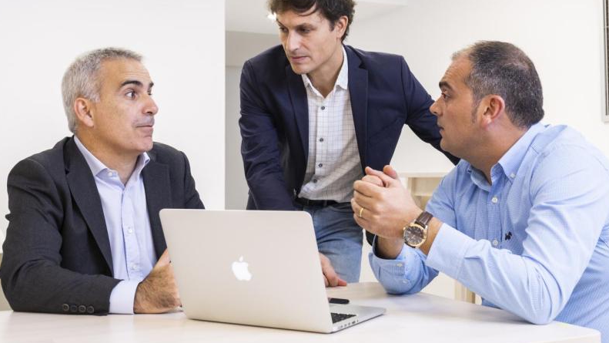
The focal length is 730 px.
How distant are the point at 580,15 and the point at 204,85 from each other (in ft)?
9.00

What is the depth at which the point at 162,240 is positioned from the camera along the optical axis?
2.07 metres

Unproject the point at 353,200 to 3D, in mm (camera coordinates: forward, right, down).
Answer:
(1618, 108, 65)

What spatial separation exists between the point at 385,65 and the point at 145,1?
338cm

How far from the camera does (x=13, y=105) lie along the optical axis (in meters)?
5.07

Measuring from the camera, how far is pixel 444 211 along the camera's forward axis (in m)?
1.92

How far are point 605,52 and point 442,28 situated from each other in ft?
5.60

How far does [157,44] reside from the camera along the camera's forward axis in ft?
18.0

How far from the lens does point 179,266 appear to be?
4.84 ft

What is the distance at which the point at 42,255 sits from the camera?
176cm

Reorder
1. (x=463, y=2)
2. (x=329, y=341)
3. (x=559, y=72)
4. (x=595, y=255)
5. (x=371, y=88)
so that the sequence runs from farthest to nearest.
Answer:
1. (x=463, y=2)
2. (x=559, y=72)
3. (x=371, y=88)
4. (x=595, y=255)
5. (x=329, y=341)

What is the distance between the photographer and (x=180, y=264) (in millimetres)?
1470

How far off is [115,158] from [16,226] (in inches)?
16.1

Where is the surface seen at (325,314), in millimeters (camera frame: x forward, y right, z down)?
(1288, 37, 250)

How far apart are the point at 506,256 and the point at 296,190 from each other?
1236 millimetres

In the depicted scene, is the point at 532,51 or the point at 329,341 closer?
the point at 329,341

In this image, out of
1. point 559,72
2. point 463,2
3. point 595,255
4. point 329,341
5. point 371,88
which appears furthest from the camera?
point 463,2

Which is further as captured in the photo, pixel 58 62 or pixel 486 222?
pixel 58 62

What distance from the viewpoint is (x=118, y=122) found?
2124 millimetres

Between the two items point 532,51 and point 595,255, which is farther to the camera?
point 532,51

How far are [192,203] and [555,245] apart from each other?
1.18 meters

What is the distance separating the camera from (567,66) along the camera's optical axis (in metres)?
4.63

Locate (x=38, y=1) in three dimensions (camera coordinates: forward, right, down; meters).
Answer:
(5.14, -1.85, -1.18)
